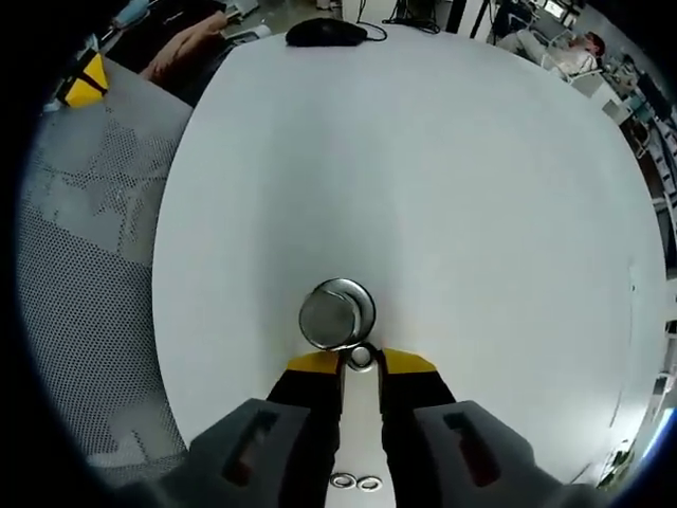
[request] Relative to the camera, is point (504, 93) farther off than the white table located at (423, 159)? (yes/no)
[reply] yes
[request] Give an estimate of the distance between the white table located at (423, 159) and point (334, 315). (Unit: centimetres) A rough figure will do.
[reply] 14 centimetres
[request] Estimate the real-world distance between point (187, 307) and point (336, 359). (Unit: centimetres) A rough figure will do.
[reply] 12 centimetres
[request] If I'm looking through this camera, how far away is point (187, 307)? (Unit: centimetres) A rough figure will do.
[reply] 13 centimetres
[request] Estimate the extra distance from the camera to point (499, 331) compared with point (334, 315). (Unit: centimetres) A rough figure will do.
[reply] 6 centimetres
